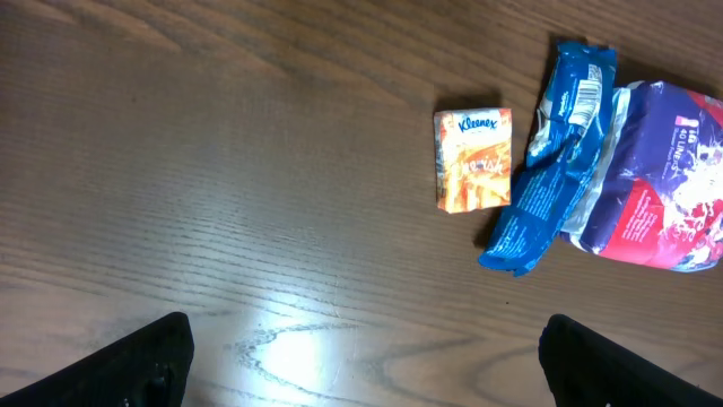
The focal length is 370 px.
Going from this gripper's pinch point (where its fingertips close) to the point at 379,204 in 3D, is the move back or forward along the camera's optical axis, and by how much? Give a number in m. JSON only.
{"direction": "forward", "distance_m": 0.196}

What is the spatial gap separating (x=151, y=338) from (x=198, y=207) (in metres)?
0.201

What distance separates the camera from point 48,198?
0.245 m

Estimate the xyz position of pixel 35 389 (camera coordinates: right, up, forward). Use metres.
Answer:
(-0.053, -0.030, 0.058)

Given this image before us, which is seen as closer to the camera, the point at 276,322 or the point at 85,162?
the point at 85,162

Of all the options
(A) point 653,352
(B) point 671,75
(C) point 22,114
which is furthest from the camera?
(A) point 653,352

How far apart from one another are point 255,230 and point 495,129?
0.191 m

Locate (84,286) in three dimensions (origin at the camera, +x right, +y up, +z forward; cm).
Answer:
(-20.2, -5.9, 26.2)

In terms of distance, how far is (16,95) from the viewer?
0.755 ft

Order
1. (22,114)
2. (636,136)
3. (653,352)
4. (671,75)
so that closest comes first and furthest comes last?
(22,114)
(636,136)
(671,75)
(653,352)

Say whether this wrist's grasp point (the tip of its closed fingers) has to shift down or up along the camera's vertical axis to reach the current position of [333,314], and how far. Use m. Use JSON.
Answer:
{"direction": "down", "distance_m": 0.058}

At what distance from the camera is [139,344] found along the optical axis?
0.076 metres

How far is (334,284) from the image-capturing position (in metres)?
0.299

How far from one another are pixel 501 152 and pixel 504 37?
3.59 inches

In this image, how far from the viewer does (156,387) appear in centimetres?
8.3

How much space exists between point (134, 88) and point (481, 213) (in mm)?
274

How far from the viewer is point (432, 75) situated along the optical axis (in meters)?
0.277

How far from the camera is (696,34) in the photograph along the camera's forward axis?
1.025 feet

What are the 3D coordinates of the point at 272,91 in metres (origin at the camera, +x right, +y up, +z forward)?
(-0.065, 0.080, 0.258)

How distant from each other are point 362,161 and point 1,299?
27.1 centimetres

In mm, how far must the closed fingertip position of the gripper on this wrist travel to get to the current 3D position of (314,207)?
193

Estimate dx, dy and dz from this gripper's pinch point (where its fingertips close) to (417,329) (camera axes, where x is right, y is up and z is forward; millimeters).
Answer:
(47, -77, 228)

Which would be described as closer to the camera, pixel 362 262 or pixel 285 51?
pixel 285 51

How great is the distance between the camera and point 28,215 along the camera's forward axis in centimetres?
24.5

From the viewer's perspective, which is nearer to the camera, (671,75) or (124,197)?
(124,197)

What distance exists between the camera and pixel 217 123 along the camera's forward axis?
0.256m
